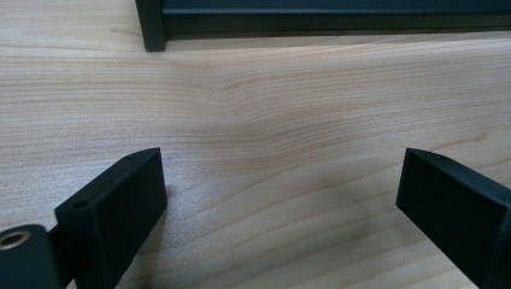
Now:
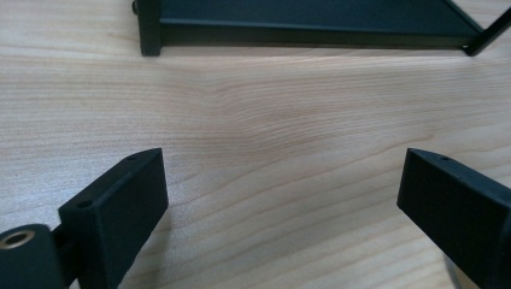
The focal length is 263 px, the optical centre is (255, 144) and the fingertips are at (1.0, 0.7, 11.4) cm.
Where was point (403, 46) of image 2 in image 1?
[447, 29]
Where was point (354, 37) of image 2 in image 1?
[387, 22]
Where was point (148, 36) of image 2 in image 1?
[150, 30]
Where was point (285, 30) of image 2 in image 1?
[304, 17]
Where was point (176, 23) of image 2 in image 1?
[181, 14]
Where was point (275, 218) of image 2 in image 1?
[285, 235]
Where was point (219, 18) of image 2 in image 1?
[229, 7]
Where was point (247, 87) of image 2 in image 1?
[261, 82]
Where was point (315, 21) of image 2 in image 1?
[339, 4]
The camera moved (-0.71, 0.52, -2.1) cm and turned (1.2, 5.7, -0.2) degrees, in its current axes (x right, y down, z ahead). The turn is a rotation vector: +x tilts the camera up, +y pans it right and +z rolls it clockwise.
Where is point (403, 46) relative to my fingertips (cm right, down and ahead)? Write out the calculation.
Same point in image 1: (447, 29)
Lens distortion: small
Without the rotation = (447, 29) rotated by (-1.2, -5.7, 0.2) degrees = (408, 43)
Disparity in x = 408 − 403 = 5 px, too small to triangulate
Depth ≈ 27.0 cm
Right of the camera ≈ 15.3 cm
Down from the camera ≈ -10.2 cm
From the fingertips = (right, down, depth) − fingertips = (15.3, -10.2, 27.0) − (1.0, 0.7, 11.4) = (14.3, -10.9, 15.6) cm
Between the fingers? no
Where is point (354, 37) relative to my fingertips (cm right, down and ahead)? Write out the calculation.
Same point in image 1: (387, 22)
Lens distortion: small
Without the rotation = (387, 22) rotated by (-1.2, -5.7, 0.2) degrees = (355, 34)
Disparity in y = 34 − 37 = -3 px, too small to triangulate
Depth ≈ 23.7 cm
Right of the camera = (x − centre x) × depth ÷ focal length = (354 − 255) × 23.7 ÷ 263 = 8.9 cm
Down from the camera = (y − centre y) × depth ÷ focal length = (37 − 144) × 23.7 ÷ 263 = -9.6 cm
From the fingertips = (right, down, depth) − fingertips = (8.9, -9.6, 23.7) − (1.0, 0.7, 11.4) = (7.9, -10.3, 12.3) cm
Between the fingers? no
